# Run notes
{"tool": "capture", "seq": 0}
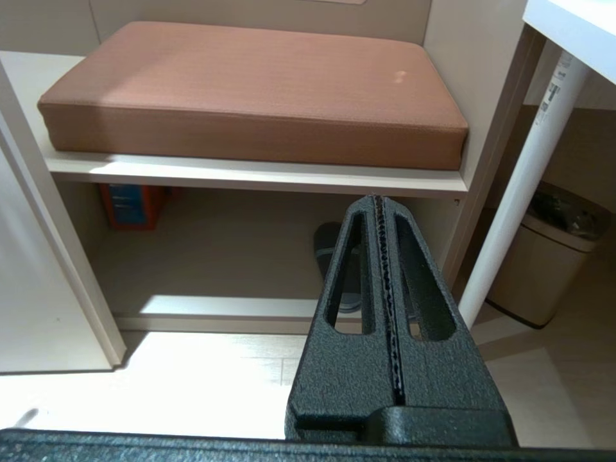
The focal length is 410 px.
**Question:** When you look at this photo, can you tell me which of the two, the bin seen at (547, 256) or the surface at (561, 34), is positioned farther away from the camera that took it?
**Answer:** Between the bin seen at (547, 256) and the surface at (561, 34), the more distant from the lens is the bin seen at (547, 256).

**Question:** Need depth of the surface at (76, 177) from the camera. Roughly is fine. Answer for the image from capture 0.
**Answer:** The z-distance from the camera to the surface at (76, 177) is 664 mm.

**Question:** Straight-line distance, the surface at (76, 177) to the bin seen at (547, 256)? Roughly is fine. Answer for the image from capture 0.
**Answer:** A straight line from the surface at (76, 177) to the bin seen at (547, 256) would be 880 mm long.

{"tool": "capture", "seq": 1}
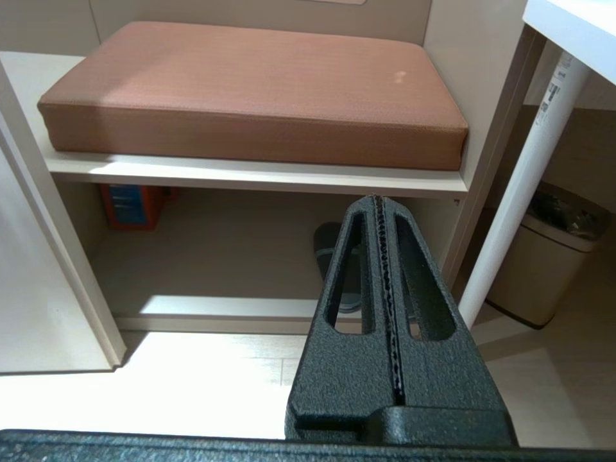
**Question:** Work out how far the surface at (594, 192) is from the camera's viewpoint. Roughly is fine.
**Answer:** The camera sees the surface at (594, 192) at a depth of 1288 mm.

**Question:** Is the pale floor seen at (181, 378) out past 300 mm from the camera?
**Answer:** Yes

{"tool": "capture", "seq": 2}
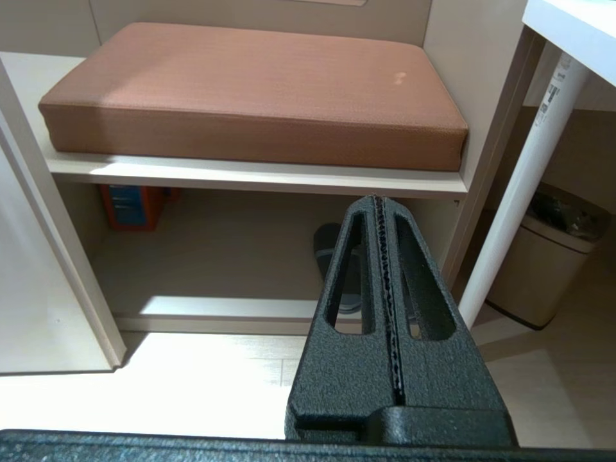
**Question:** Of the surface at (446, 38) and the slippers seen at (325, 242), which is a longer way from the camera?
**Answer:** Of the surface at (446, 38) and the slippers seen at (325, 242), the more distant from the viewpoint is the slippers seen at (325, 242).

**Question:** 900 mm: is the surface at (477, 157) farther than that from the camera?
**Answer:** No

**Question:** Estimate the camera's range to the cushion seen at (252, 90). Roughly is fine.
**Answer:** From the viewpoint of this photo, the cushion seen at (252, 90) is 698 mm away.

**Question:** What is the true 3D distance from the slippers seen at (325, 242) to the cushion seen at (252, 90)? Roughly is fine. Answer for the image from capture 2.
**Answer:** Going straight from the slippers seen at (325, 242) to the cushion seen at (252, 90) covers 435 mm.

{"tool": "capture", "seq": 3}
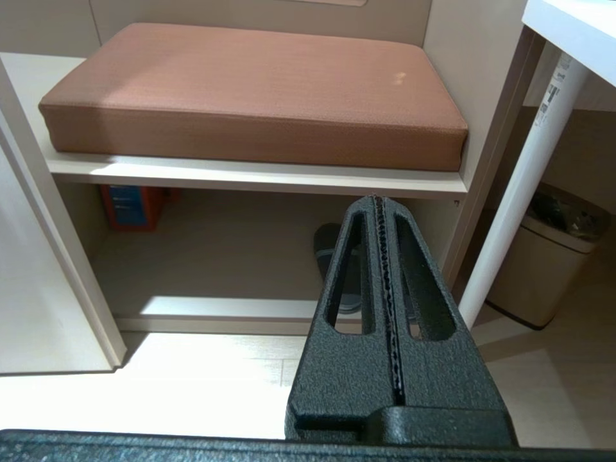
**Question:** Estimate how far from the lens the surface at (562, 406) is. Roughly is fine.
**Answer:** In this image, the depth of the surface at (562, 406) is roughly 814 mm.

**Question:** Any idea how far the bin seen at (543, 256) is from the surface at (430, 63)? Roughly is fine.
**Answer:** Measured in 3D, the distance from the bin seen at (543, 256) to the surface at (430, 63) is 467 mm.

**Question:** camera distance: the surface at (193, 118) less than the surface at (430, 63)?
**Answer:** Yes

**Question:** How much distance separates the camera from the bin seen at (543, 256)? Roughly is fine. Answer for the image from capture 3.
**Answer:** The depth at the bin seen at (543, 256) is 827 mm.

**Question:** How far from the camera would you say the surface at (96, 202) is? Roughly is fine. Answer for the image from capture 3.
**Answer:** Along the camera's viewing axis, the surface at (96, 202) is 1011 mm out.

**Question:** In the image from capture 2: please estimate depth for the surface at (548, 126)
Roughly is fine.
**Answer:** The image puts the surface at (548, 126) at a depth of 497 mm.

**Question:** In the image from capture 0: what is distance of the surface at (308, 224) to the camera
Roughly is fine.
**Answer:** The z-distance from the camera to the surface at (308, 224) is 1101 mm.

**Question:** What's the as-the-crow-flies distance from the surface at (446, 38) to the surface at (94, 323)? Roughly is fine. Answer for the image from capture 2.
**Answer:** The Euclidean distance from the surface at (446, 38) to the surface at (94, 323) measures 845 mm.

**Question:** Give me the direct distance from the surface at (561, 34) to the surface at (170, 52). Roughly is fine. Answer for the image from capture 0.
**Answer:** The distance separating the surface at (561, 34) and the surface at (170, 52) is roughly 665 mm.

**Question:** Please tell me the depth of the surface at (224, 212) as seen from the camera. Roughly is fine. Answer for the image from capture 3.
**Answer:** The distance between the lens and the surface at (224, 212) is 1129 mm.

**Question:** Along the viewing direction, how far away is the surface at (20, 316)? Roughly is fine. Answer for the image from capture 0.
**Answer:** The estimated depth of the surface at (20, 316) from the camera is 736 mm.

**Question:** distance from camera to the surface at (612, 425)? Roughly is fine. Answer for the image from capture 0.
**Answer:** The depth at the surface at (612, 425) is 786 mm.

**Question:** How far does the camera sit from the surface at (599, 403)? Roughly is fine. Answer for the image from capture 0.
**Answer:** The range from the camera to the surface at (599, 403) is 816 mm.

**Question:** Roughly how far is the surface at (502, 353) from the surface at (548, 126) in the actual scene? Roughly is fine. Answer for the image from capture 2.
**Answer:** The surface at (502, 353) and the surface at (548, 126) sit about 588 mm from each other.

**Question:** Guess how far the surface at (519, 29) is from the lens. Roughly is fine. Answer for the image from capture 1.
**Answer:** The image puts the surface at (519, 29) at a depth of 500 mm.

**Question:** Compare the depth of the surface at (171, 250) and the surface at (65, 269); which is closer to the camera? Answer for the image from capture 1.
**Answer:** Between the surface at (171, 250) and the surface at (65, 269), the one closer to the camera is the surface at (65, 269).

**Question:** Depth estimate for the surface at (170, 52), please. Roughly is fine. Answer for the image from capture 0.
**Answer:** The surface at (170, 52) is at a depth of 800 mm.

